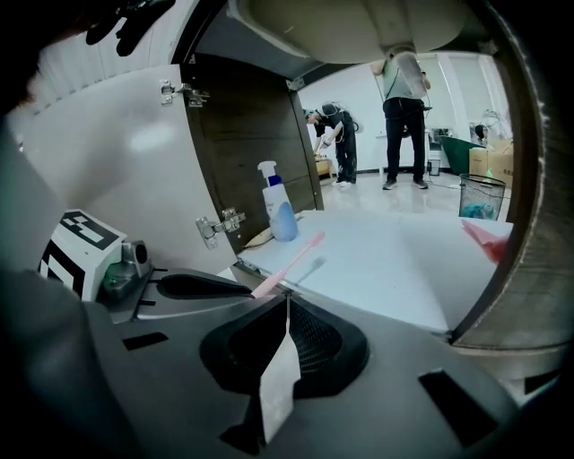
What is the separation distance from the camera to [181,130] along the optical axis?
0.562 feet

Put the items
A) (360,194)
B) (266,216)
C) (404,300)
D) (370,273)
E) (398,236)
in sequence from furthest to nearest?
(360,194) > (266,216) > (398,236) > (370,273) > (404,300)

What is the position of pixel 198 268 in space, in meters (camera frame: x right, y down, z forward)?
(-0.169, 0.074, 0.224)

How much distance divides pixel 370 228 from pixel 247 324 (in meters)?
0.28

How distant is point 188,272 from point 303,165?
0.48 m

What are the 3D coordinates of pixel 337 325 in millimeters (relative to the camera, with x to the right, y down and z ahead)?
(27, 52, 61)

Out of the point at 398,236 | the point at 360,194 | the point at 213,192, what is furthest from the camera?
the point at 360,194

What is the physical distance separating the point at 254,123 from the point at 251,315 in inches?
16.29

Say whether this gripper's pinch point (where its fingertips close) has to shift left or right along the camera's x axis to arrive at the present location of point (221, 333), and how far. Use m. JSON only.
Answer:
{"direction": "left", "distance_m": 0.024}

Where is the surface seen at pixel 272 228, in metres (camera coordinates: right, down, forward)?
(-0.035, -0.002, 0.300)

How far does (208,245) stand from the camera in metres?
0.23

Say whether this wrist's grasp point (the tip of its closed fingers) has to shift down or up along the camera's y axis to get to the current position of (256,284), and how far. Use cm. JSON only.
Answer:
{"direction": "down", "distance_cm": 5.2}

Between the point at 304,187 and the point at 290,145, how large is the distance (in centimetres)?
15.7

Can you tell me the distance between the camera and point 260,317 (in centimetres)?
7.2

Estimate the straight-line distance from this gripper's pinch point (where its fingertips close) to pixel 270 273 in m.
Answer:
0.12

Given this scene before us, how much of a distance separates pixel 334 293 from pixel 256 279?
13.7 cm

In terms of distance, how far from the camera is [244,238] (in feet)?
1.04

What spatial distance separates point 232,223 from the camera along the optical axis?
0.27 metres

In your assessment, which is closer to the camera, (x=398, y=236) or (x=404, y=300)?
(x=404, y=300)

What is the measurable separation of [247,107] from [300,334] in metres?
0.46

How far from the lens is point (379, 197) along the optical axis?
1142 millimetres

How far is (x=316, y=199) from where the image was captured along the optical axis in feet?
1.80

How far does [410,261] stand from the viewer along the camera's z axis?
15.4cm

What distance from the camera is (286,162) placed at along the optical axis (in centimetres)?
40.9

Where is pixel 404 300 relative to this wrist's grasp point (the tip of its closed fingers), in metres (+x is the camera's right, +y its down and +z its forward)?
(0.135, 0.025, 0.004)

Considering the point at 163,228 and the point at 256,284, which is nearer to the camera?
the point at 163,228

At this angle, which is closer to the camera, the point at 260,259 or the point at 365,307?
the point at 365,307
